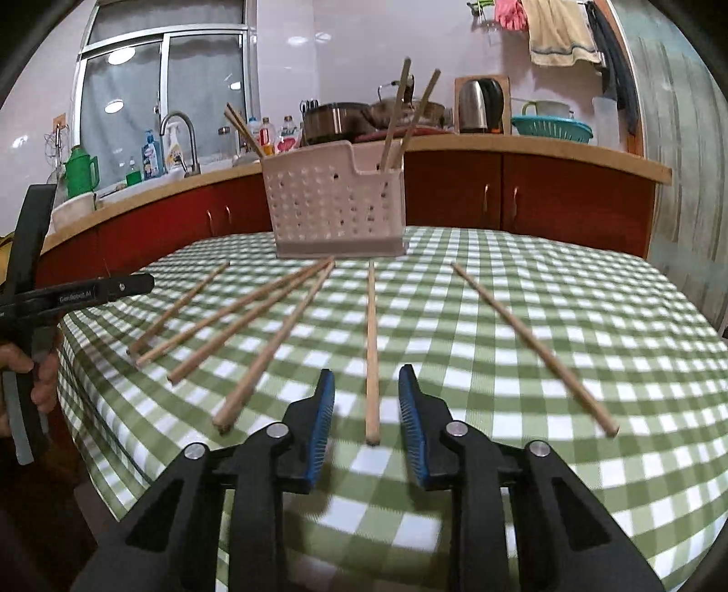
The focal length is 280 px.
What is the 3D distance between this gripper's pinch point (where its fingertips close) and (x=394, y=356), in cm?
4.5

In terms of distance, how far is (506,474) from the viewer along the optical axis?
61 millimetres

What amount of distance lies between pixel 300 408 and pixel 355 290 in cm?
18.0

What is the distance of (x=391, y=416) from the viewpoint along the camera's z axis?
12.9 centimetres

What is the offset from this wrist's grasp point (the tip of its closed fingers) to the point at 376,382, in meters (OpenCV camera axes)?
(0.005, 0.005, 0.020)

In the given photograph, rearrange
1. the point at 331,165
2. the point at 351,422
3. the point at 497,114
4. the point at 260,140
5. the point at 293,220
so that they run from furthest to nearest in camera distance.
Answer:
1. the point at 260,140
2. the point at 497,114
3. the point at 293,220
4. the point at 331,165
5. the point at 351,422

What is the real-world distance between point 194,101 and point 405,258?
1.682 metres

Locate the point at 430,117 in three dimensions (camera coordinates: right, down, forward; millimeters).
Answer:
(234, -691, 830)

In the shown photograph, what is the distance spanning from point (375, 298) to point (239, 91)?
181.1 centimetres

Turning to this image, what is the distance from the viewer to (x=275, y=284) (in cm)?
28.5

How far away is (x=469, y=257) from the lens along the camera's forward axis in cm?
32.4

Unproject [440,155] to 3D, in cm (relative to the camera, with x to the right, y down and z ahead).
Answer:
(18.7, -38.0, 61.0)

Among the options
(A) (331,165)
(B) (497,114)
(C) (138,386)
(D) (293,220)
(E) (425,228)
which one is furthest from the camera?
(B) (497,114)

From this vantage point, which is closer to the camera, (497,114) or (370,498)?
(370,498)

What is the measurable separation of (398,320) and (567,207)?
530mm

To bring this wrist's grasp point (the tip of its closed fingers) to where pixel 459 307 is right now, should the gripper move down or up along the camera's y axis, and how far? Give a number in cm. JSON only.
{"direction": "up", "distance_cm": 3.7}

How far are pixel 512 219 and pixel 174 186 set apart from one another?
3.007 feet

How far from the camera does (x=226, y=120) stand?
48.38 inches

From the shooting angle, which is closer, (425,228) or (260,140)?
(425,228)

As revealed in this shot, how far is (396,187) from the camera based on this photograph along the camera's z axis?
30.3 centimetres

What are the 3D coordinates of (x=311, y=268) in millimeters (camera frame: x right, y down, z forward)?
(-63, -45, 320)

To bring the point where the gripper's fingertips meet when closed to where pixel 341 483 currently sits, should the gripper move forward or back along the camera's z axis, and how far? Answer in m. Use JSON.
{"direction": "back", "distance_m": 0.031}

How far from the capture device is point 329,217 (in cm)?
33.1

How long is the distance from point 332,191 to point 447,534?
0.333 m

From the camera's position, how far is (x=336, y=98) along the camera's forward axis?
1.360 m

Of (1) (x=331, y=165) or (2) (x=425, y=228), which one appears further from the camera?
(2) (x=425, y=228)

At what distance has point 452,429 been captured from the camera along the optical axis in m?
0.077
